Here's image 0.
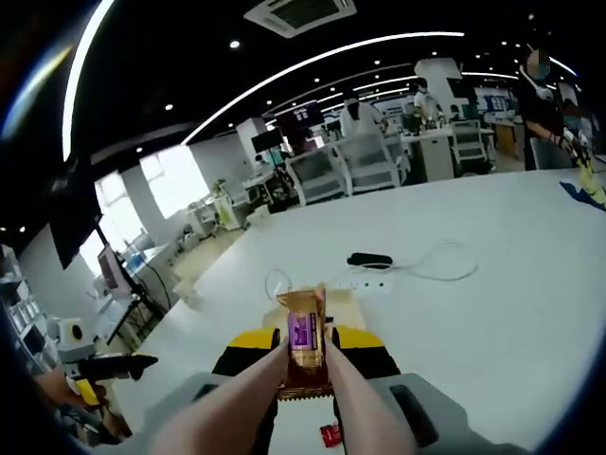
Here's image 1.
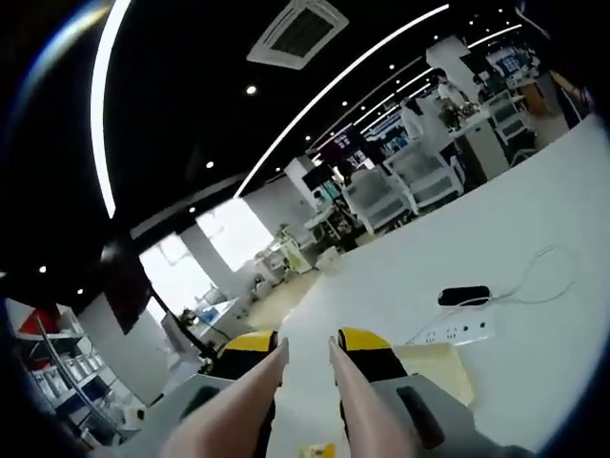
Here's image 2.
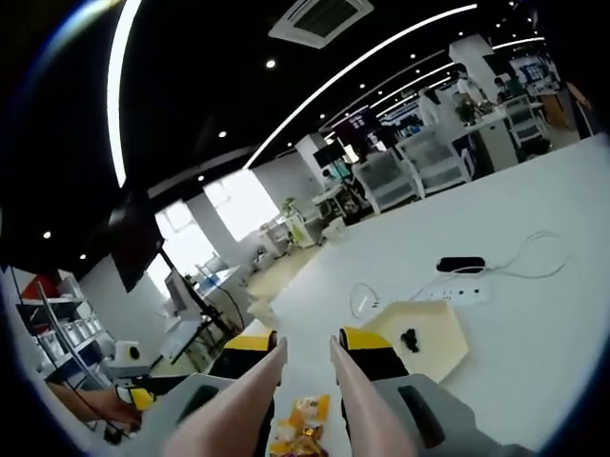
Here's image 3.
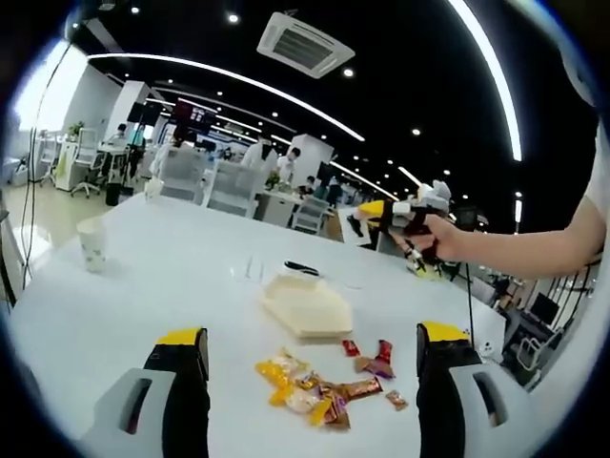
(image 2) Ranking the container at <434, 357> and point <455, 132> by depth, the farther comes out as point <455, 132>.
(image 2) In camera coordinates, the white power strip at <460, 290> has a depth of 28.8 centimeters.
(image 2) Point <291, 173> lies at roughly 597.5 centimeters from the camera.
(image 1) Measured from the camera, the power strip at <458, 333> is 24.8 centimeters away.
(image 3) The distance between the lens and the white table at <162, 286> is 29.6 centimeters.
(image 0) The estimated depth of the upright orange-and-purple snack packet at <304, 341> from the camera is 10.0 centimeters.
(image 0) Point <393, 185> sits 156.0 centimeters from the camera.
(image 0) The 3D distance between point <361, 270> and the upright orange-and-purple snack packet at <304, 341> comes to 37.9 centimeters.
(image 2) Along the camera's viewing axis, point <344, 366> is 6.6 centimeters out.
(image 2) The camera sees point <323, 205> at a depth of 374.8 centimeters.
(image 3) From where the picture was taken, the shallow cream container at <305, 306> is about 44.1 centimeters away.
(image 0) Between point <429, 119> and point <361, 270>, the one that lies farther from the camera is point <429, 119>.
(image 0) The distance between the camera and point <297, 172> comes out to 188.3 centimeters.
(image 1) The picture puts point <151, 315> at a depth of 288.9 centimeters.
